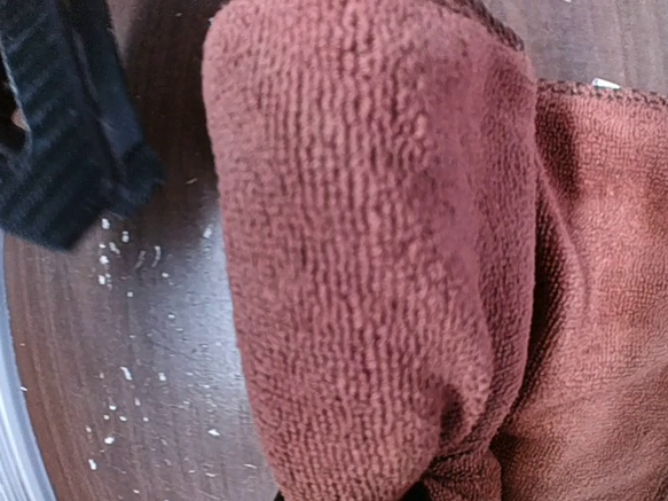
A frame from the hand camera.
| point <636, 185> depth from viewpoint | 7.6 centimetres |
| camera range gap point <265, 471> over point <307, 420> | 7.3 centimetres |
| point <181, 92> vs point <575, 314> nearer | point <575, 314> |
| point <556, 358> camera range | 8.1 centimetres |
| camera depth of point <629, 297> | 7.7 centimetres |
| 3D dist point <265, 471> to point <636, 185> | 14.9 centimetres |
